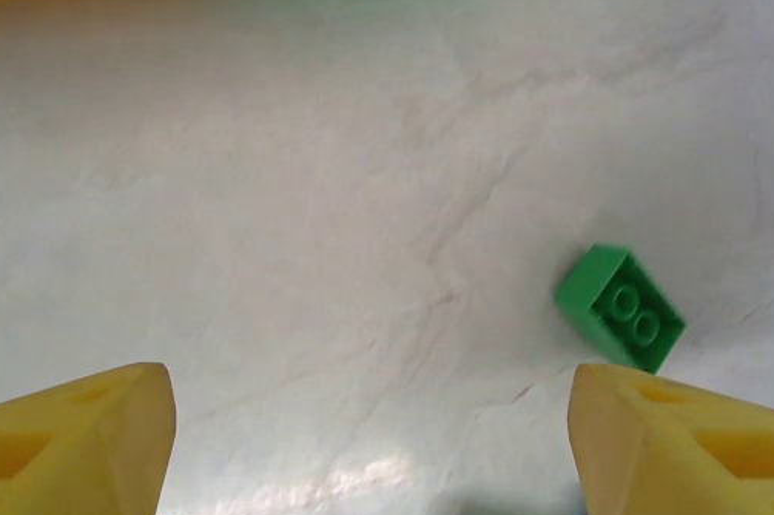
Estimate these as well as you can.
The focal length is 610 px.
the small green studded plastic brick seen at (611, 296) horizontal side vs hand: Right
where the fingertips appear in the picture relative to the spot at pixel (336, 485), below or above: Above
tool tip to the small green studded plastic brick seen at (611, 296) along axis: 12.5 cm
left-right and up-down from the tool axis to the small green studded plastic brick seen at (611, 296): 9.6 cm right, 7.8 cm down
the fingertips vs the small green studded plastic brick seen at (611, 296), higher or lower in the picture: Lower
